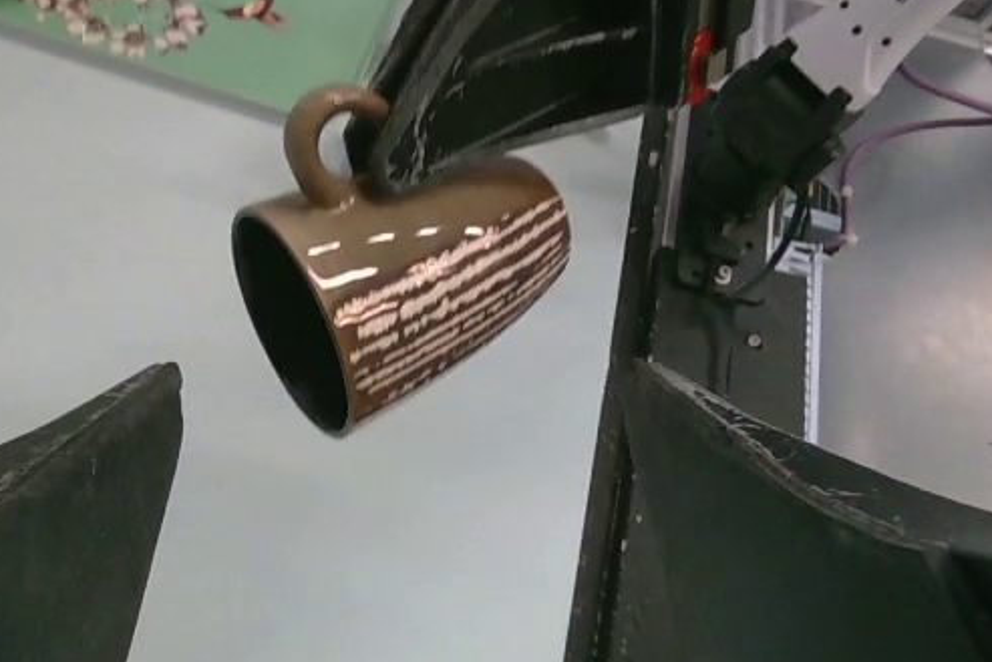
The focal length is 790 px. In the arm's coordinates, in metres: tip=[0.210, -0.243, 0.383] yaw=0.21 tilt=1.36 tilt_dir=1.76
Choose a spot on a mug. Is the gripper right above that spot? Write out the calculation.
Mug: pixel (371, 292)
Spot straight below the gripper: (354, 597)
Offset right in the picture ≈ -0.005 m (measured parallel to the ground, though from here the point appears right of the landing spot)
Offset up in the picture ≈ 0.034 m
Picture right, in the arm's axes = (cos(yaw), sin(yaw)) = (cos(0.21), sin(0.21)) = (0.978, 0.208)
Picture up, in the arm's axes = (-sin(yaw), cos(yaw)) = (-0.208, 0.978)
Move = offset right · picture right + offset up · picture up = -0.005 · (0.978, 0.208) + 0.034 · (-0.208, 0.978) = (-0.012, 0.032) m
New position = tip + move = (0.210, -0.243) + (-0.012, 0.032) = (0.198, -0.211) m
Distance to move = √((-0.012)² + 0.032²) = 0.034 m
Lined up (within 0.02 m)? 0.034 ≥ 0.02, so no
